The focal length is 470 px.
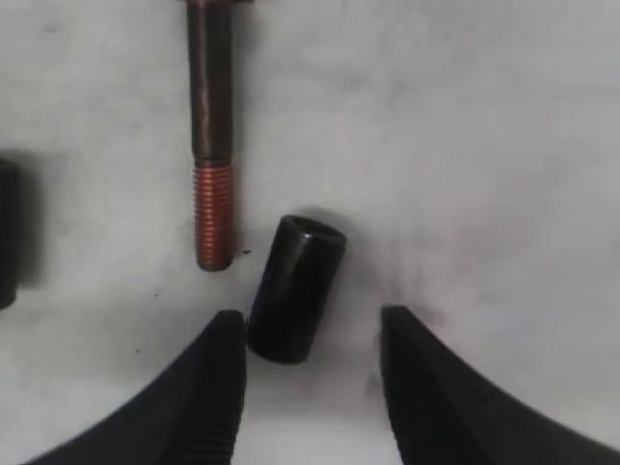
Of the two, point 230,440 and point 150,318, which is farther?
point 150,318

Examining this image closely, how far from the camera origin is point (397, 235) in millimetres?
130

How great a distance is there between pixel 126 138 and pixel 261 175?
34mm

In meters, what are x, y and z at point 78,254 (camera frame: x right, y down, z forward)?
(-0.058, 0.011, 0.120)

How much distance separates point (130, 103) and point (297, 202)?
1.86 inches

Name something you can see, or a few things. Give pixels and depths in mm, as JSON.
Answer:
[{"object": "rusty bolt", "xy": [211, 136], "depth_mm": 110}, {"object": "black sleeve", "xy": [295, 289], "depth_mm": 115}]

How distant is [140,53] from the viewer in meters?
0.112

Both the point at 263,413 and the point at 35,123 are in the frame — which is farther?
the point at 263,413

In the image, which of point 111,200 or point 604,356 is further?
point 604,356

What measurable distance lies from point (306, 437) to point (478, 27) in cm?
12.2

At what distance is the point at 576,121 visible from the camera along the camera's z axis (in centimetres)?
13.0

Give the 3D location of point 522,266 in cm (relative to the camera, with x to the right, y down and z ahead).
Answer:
(6.1, 1.6, 13.7)

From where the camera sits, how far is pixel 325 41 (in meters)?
0.117

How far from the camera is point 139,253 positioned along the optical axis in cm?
12.2

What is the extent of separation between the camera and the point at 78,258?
12.0 centimetres

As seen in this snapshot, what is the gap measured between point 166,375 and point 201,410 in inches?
0.47

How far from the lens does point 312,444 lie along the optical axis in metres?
0.141

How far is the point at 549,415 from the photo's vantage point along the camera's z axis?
150mm
